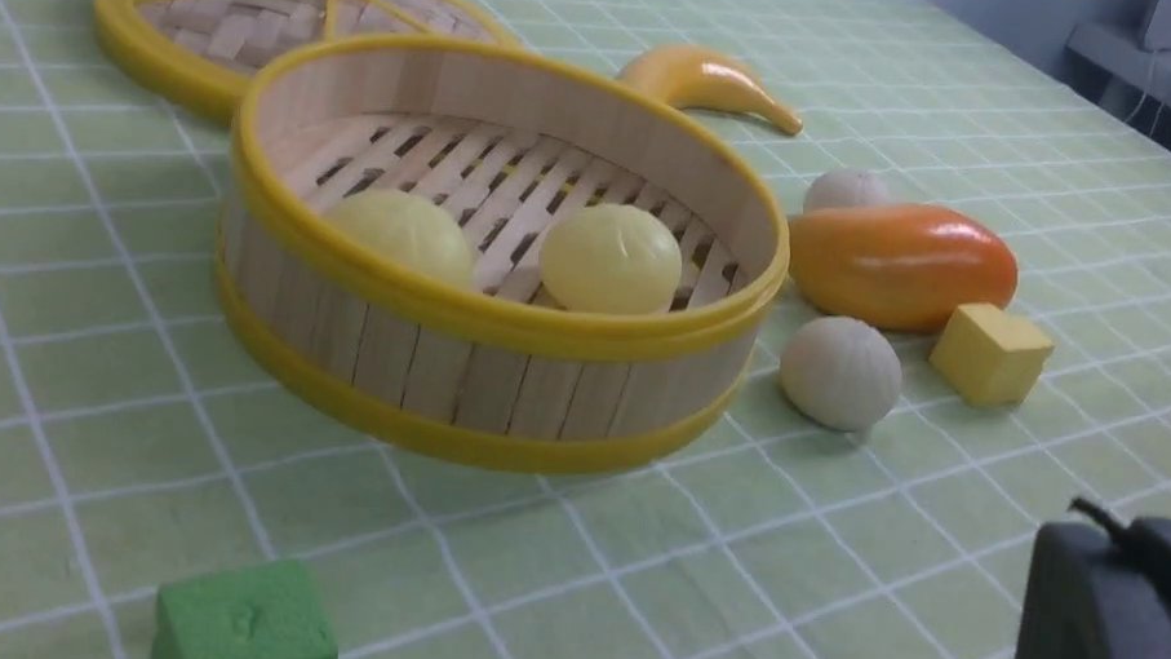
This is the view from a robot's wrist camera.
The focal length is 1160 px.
Input: Which item needs a wide doorway for the arm to carry it through, the yellow cube @ 989,353 or the basket @ 493,381?
Output: the basket
Input: If this photo were flipped top-to-bottom, on which side would the yellow cube @ 989,353 appear, right or left?
Output: right
Input: Should the operator aim the camera further right or left to push the yellow cube @ 989,353 out of the frame sooner?
Output: left
